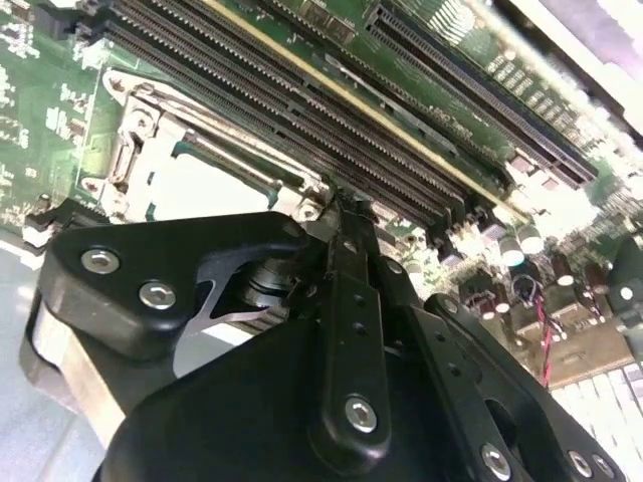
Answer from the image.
Question: How far away from the viewer does the point at <431, 423> sit? Round it. Tell me briefly.
Answer: Roughly 0.07m from the viewpoint.

Question: What's the distance to the point at <207, 174> from the camera position? Round it. Answer in a sentence.
Answer: That's 0.15m.

Question: What's the depth of the point at <63, 186> in this frame? Round it. Answer in a sentence.
Answer: It's 0.17m away.

Question: Give me the direct distance from the point at <431, 423> to the point at <383, 239>. Round it. Tell me briefly.
Answer: Roughly 0.10m in a straight line.

